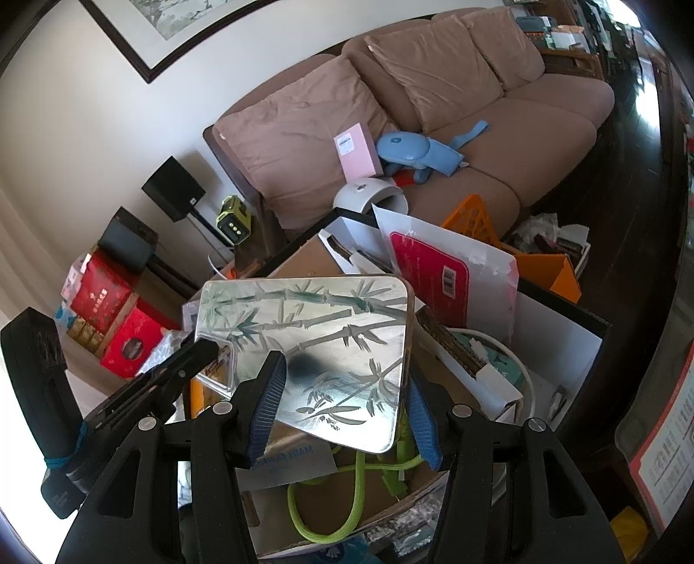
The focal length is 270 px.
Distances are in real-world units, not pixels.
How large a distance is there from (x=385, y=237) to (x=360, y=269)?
68mm

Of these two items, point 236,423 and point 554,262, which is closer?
point 236,423

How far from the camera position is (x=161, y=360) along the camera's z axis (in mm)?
460

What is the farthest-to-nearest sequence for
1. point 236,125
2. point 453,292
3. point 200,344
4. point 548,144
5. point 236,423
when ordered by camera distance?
point 236,125
point 548,144
point 453,292
point 200,344
point 236,423

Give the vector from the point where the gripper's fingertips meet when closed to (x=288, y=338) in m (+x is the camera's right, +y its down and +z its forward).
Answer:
(-0.028, -0.011, 0.004)

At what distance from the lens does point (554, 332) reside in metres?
0.14

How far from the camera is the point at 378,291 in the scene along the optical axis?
0.12 metres

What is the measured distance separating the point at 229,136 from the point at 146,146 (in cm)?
44.6

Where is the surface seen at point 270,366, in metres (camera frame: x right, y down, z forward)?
(-0.029, 0.032, 0.104)

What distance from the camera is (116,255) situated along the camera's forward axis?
28.37 inches

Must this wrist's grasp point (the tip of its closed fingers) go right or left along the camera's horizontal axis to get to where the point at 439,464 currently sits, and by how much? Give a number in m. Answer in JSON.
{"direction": "right", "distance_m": 0.027}

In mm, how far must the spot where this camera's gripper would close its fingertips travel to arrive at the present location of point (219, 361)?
88

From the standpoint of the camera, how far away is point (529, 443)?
0.176 ft

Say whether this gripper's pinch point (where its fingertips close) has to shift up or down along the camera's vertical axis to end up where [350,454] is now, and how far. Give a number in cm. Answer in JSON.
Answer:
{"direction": "down", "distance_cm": 8.7}

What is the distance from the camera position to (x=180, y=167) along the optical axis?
0.80 metres

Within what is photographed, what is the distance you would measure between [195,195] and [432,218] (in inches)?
33.13

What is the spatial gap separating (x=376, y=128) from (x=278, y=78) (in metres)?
0.44

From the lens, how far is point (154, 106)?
2.327 feet

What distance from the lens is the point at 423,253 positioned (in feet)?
0.72

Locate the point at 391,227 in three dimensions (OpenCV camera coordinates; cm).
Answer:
(4.7, -5.7, 24.3)

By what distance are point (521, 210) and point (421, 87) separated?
0.62m

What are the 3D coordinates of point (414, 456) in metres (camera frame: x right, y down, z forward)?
(0.047, 0.107, 0.142)

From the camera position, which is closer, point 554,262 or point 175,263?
point 554,262

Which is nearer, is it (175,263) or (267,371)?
(267,371)

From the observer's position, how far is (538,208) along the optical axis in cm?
66.1

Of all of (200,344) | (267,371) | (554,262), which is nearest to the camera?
(267,371)

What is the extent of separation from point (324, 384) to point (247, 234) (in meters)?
0.58
